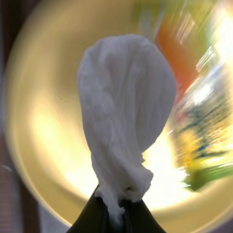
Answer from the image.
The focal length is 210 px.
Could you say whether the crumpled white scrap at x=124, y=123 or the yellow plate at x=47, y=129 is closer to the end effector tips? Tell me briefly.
The answer is the crumpled white scrap.

